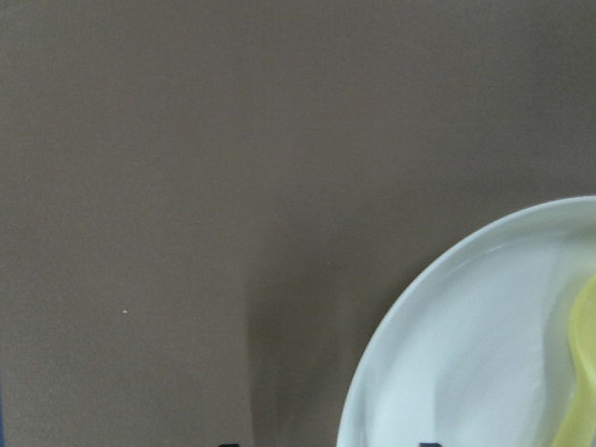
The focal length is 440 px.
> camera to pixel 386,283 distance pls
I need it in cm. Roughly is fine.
The depth is 17 centimetres.
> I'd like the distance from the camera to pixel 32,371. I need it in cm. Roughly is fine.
It's 15 centimetres away.
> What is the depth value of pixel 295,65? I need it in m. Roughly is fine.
About 0.16 metres.
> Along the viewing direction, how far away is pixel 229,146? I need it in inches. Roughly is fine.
The depth is 6 inches.
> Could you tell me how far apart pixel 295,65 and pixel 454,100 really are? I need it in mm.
About 62 millimetres, straight-line.
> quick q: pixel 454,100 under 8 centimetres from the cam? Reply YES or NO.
NO.
